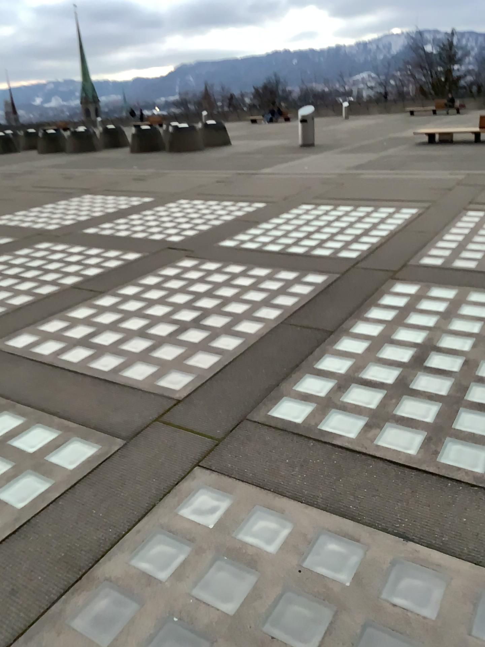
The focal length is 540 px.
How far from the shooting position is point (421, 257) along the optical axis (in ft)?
15.6

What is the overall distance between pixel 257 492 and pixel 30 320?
264 centimetres

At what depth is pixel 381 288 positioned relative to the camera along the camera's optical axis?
13.7 feet

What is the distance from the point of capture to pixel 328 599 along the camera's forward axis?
1675mm

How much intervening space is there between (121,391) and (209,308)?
4.19 feet

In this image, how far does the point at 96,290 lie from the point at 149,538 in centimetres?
299

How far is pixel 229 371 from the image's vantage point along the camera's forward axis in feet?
10.2

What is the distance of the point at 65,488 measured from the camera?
224cm

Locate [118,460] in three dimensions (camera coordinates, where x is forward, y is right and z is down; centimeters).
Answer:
(240, -55, 64)

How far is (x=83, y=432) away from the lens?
2635mm

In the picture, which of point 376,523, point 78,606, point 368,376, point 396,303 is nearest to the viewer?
point 78,606

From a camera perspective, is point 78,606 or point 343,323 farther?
point 343,323

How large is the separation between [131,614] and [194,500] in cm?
52

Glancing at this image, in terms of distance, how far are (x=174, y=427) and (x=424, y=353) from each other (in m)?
1.51

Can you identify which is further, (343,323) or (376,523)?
(343,323)

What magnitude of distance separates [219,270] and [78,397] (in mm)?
2248

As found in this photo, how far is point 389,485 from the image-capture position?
2119mm

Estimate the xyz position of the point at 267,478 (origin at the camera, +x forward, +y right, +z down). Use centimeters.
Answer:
(222, 11, 66)

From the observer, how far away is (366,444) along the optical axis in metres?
2.38

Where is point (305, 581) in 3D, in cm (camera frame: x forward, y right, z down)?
(174, 21, 86)

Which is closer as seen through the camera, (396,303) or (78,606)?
(78,606)

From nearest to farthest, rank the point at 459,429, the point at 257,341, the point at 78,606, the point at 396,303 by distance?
the point at 78,606 < the point at 459,429 < the point at 257,341 < the point at 396,303

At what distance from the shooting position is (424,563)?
1776 mm
